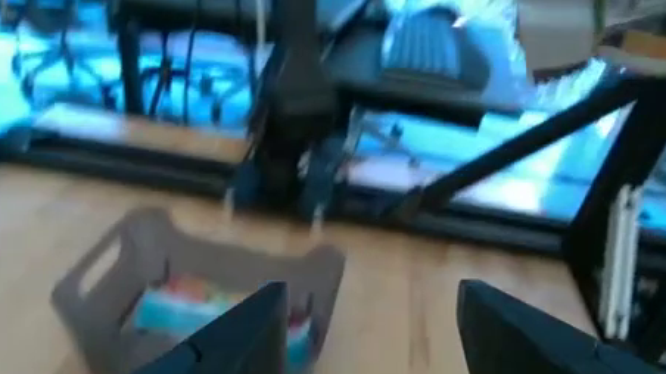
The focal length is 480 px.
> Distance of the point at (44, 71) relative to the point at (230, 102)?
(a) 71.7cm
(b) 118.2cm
(b) 118.2cm
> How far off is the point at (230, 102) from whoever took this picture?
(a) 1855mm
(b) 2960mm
(b) 2960mm
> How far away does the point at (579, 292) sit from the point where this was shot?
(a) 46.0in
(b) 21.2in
(b) 21.2in
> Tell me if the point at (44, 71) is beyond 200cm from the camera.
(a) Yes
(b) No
(a) Yes
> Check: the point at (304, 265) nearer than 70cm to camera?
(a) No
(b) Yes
(b) Yes
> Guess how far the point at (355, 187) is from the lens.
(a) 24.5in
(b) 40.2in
(a) 24.5in
